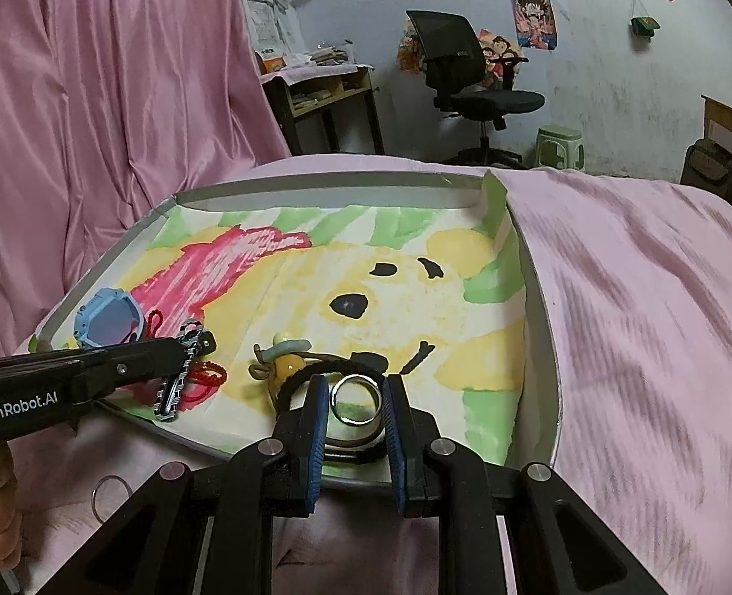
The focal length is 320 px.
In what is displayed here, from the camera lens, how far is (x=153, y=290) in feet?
0.776

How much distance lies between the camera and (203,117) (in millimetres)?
755

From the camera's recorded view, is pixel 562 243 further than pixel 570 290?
Yes

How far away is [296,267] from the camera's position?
0.233 m

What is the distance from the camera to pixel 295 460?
73 mm

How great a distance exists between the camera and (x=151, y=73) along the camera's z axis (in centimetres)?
60.8

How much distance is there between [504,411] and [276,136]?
0.924 meters

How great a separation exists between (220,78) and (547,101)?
1.729 meters

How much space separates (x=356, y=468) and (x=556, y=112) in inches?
82.94

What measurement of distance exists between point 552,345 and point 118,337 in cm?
25.6

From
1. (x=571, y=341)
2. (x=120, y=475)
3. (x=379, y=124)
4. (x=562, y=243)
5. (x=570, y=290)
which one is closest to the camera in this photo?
(x=120, y=475)

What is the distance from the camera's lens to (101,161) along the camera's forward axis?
1.877ft

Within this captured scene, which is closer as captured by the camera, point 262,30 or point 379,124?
point 262,30

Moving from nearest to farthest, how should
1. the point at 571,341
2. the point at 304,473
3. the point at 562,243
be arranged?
the point at 304,473, the point at 571,341, the point at 562,243

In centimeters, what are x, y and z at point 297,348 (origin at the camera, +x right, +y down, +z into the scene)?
(-3.3, 2.5, 15.3)

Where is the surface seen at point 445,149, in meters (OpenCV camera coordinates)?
(0.502, -0.919, 1.827)

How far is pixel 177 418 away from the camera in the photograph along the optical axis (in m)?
0.142

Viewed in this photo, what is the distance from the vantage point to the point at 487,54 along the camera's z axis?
1.363 m

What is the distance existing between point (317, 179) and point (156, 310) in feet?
0.622

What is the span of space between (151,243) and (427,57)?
146.1 cm

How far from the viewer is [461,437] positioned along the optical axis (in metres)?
0.126

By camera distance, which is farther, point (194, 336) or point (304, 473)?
point (194, 336)

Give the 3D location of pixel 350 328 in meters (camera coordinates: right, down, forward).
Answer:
(-0.009, 0.017, 0.183)
